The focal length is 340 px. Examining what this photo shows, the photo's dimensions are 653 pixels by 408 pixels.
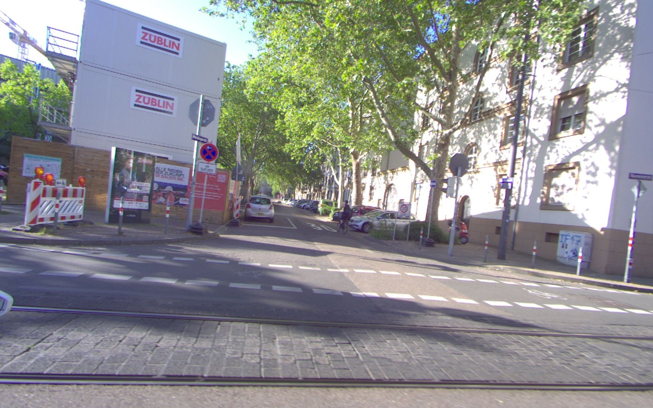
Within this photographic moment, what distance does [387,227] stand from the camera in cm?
1703

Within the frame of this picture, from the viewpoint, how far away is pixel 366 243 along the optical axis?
14760 mm

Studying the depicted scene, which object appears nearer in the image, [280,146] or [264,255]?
[264,255]

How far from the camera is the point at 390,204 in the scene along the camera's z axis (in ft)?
116

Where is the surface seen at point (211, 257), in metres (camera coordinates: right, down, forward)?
(-2.73, 1.00, 7.86)

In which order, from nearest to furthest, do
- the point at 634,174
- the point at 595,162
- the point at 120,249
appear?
the point at 120,249, the point at 634,174, the point at 595,162

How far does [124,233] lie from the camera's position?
9.16 meters

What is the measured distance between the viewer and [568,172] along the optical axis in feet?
48.9

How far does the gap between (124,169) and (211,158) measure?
2.81m

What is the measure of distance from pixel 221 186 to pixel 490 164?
15158 mm

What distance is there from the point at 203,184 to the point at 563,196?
16.2m

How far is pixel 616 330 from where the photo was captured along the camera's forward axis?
18.6 feet

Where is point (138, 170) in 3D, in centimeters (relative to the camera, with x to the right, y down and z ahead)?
(-634, -137, 1124)

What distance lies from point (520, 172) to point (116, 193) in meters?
18.1

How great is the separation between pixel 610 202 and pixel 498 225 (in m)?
6.12

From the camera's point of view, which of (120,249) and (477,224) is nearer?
(120,249)

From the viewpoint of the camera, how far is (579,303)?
7428 mm

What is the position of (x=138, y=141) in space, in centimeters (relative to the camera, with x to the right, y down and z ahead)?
(-892, -324, 1582)

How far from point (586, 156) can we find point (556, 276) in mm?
6066

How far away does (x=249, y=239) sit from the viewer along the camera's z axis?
11840 mm

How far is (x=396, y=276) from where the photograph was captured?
7918 millimetres

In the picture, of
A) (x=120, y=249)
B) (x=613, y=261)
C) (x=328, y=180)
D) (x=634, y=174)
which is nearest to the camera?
(x=120, y=249)

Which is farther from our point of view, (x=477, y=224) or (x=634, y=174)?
(x=477, y=224)
